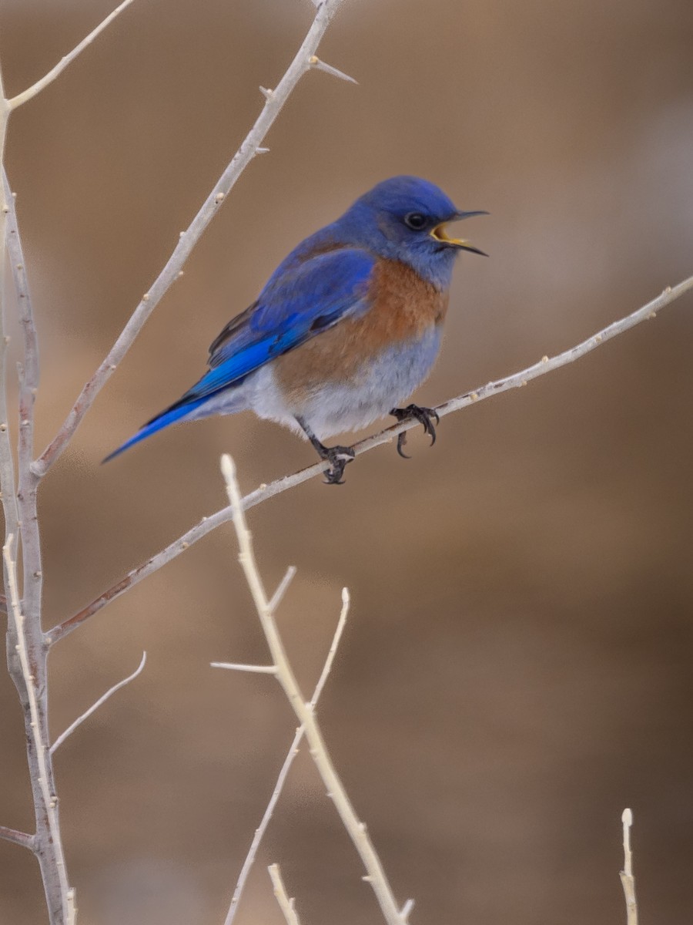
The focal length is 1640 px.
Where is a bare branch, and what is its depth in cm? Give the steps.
Location: (97, 704)
Edges: (51, 748), (146, 660)
Apparent size = sqrt((146 - 51)^2 + (748 - 660)^2) = 129 px
Physical size: about 3.8 cm
Distance = focal length * physical size / apparent size = 1640 * 3.8 / 129 = 48.3 cm
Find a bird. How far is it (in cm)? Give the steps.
Location: (339, 325)
Edges: (106, 459), (458, 209)
Apparent size = sqrt((458 - 106)^2 + (459 - 209)^2) = 432 px
Physical size: about 15.9 cm
Distance = focal length * physical size / apparent size = 1640 * 15.9 / 432 = 60.4 cm
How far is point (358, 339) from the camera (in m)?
0.600
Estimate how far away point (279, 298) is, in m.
0.619
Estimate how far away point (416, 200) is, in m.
0.584
